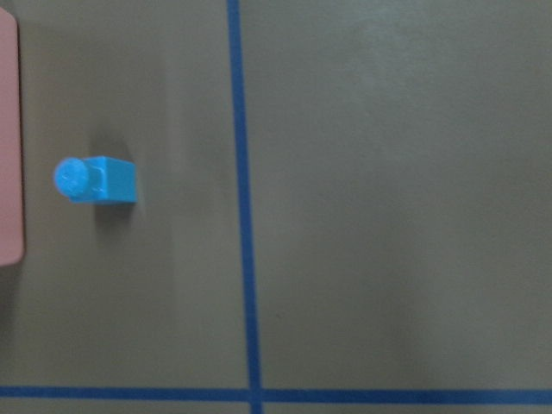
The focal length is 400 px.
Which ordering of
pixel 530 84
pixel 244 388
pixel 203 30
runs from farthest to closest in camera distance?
pixel 203 30 → pixel 244 388 → pixel 530 84

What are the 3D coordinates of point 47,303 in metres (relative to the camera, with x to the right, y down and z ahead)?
(-0.192, 0.082, 0.333)

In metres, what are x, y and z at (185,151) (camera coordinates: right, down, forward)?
(-0.071, -0.042, 0.311)

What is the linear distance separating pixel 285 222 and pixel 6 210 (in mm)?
229

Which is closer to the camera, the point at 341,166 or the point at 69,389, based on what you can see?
the point at 341,166

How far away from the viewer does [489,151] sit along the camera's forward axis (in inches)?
10.30

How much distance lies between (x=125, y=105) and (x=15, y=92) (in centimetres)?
10.5

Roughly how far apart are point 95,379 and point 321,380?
0.597ft

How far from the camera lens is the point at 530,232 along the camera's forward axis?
255 mm

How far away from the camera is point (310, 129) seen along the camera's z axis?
0.29 metres

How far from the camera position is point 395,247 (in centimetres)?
27.2

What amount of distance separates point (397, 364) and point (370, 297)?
0.05 meters

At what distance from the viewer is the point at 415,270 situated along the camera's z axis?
0.27m

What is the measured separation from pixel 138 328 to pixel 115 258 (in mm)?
58

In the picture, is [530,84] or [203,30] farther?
[203,30]

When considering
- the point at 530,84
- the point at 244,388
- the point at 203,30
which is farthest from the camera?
the point at 203,30

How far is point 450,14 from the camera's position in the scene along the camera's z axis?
0.27 metres

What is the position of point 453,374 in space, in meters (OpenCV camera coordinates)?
(0.116, 0.111, 0.262)

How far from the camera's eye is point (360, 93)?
0.926 feet

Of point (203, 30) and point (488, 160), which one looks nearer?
point (488, 160)

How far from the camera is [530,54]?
0.848ft

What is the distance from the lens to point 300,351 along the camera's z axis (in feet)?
0.93

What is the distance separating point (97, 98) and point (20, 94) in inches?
3.15
